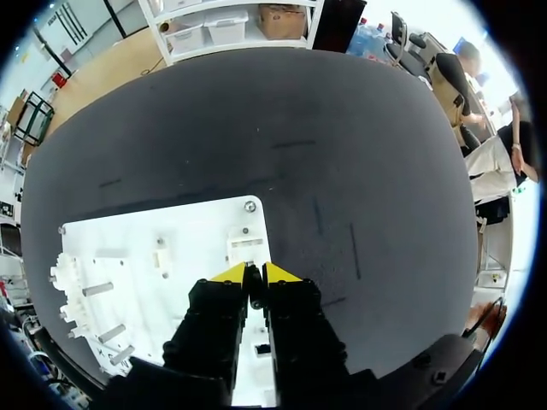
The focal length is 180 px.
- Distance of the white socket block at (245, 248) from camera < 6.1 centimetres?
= no
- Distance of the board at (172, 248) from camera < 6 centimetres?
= no
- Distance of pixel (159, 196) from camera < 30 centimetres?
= yes
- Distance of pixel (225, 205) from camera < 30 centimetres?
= yes
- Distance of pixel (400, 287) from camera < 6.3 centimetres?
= no
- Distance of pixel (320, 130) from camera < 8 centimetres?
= no
